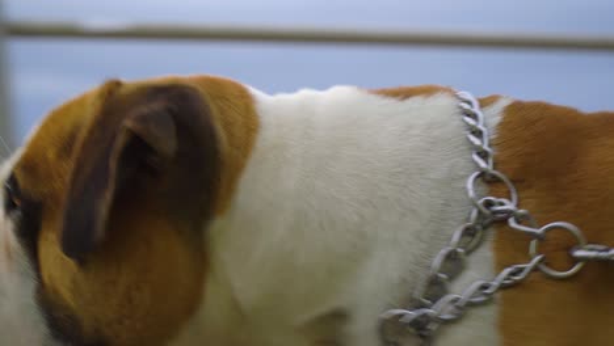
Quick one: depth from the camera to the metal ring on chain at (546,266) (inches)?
29.5

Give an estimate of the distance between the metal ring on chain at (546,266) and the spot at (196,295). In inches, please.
8.6

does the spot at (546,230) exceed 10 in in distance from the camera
yes

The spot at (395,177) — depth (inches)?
31.1

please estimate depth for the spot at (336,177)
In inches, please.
31.0

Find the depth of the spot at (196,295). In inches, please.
30.9

